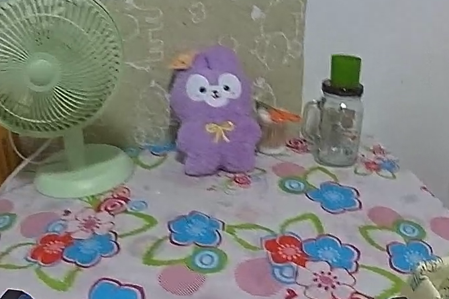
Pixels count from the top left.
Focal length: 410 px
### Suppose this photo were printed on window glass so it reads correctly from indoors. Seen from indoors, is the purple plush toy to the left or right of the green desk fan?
right

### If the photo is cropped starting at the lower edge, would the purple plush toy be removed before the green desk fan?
yes

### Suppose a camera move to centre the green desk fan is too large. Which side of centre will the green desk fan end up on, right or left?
right

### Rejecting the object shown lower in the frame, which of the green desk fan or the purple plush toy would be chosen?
the green desk fan

